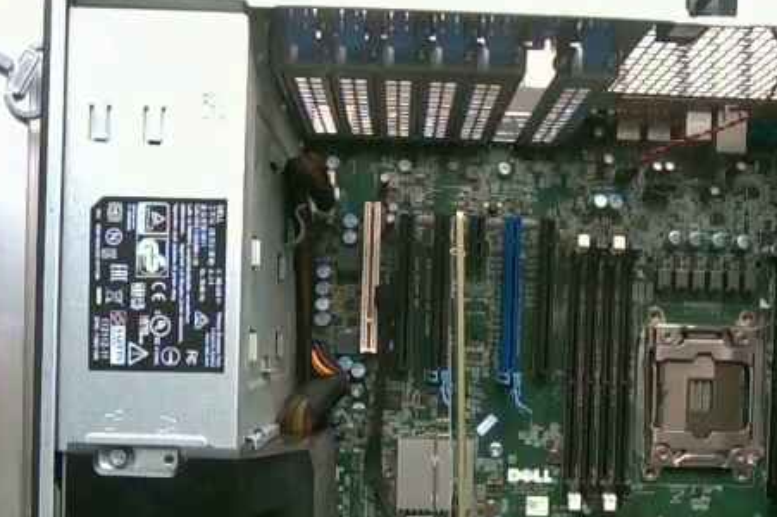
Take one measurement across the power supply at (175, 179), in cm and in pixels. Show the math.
Physical size ≈ 16.0 cm
Endpoints: (175, 14), (175, 448)
Size in the image = 448 - 14 = 434 px
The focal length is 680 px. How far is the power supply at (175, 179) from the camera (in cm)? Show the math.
Depth = focal length · physical size / size in the image = 680 · 16.0 / 434 = 25.1 cm
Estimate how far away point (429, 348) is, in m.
0.399
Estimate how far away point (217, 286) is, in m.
0.251
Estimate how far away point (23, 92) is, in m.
0.403
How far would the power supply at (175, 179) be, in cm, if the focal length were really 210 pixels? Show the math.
Depth = focal length · physical size / size in the image = 210 · 16.0 / 434 = 7.7 cm
